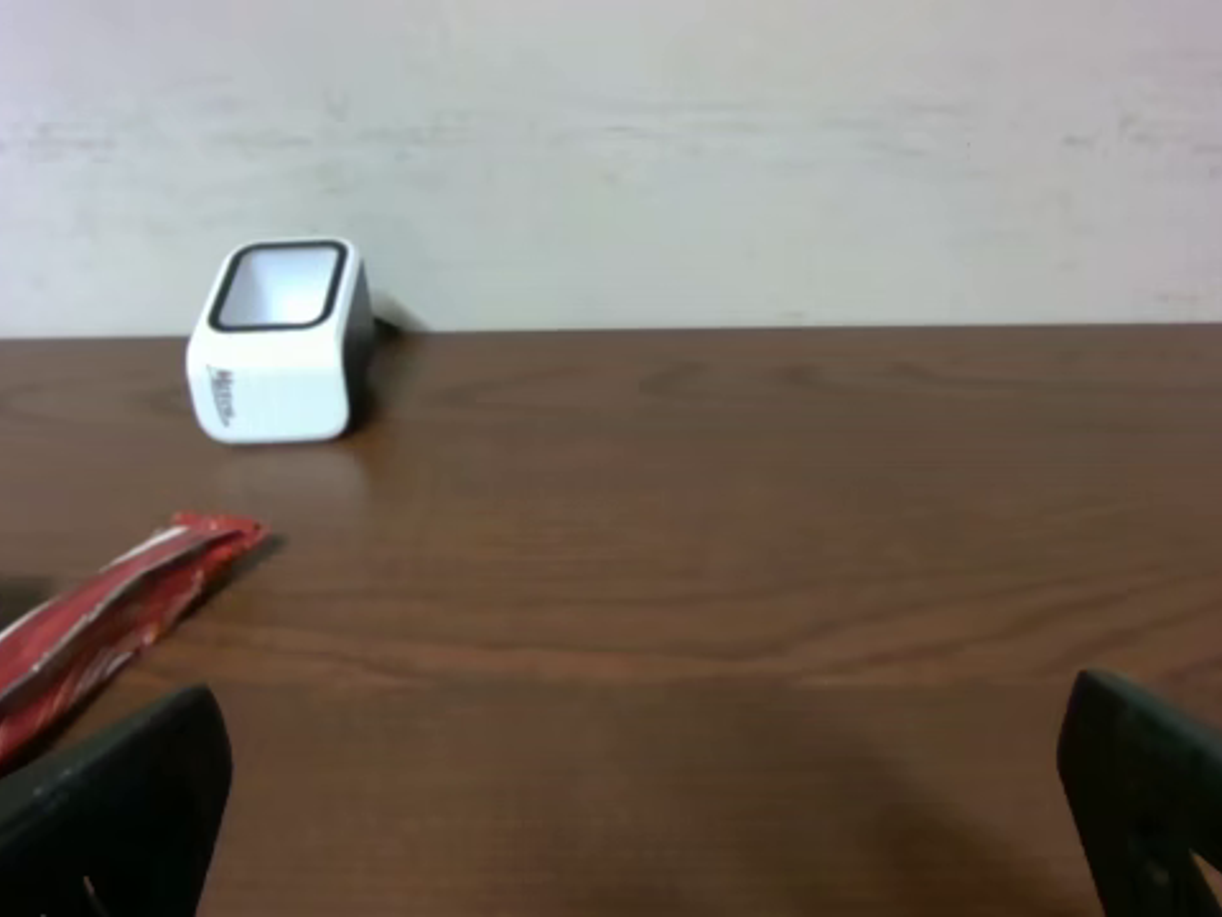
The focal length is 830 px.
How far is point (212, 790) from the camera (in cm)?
9.1
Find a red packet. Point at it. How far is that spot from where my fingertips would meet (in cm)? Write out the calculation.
Where the fingertips would meet: at (629, 758), depth: about 9.5 cm
Red packet: at (47, 661), depth: about 29.3 cm
Ahead = object depth - fingertip depth = 29.3 - 9.5 = 19.8 cm
Right of the fingertips: about -20.9 cm
Down from the fingertips: about 3.9 cm
Straight-line distance = sqrt(ahead^2 + right^2 + down^2) = sqrt(19.8^2 + (-20.9)^2 + 3.9^2) = 29.1 cm
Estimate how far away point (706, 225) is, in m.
0.570
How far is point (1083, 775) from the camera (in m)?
0.092
